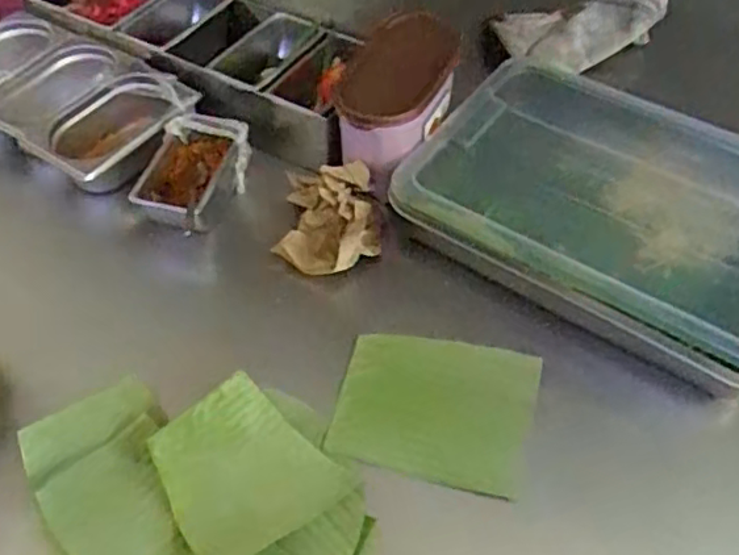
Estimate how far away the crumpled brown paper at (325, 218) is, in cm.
75.2
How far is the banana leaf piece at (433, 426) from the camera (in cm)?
64.5
